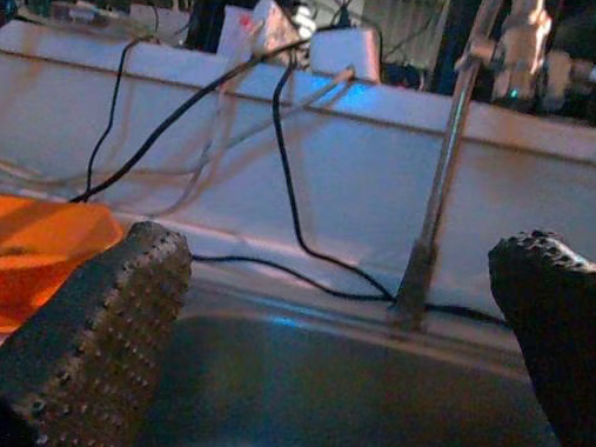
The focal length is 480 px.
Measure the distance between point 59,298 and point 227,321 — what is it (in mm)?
388

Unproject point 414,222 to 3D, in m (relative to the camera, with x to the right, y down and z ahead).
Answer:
(0.125, -0.001, 0.503)

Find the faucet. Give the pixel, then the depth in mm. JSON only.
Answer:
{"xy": [451, 153], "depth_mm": 434}

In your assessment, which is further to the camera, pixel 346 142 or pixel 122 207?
pixel 122 207

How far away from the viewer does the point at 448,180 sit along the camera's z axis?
0.445 meters

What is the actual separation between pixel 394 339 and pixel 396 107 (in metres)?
0.226

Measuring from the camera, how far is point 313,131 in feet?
1.616

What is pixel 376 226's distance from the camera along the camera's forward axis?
51.2 centimetres

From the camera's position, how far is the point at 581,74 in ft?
0.816

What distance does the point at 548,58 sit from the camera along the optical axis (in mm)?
249

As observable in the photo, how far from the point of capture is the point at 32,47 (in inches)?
20.54

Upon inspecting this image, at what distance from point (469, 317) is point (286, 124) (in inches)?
11.35

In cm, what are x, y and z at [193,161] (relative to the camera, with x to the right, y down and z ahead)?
(-11.7, -7.0, 52.7)

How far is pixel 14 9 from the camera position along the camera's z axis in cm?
47.7

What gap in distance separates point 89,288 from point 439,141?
447 millimetres

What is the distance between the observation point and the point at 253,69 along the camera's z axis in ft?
1.581

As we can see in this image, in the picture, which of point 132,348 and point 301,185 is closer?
point 132,348

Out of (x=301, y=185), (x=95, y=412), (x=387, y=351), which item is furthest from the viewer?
(x=301, y=185)
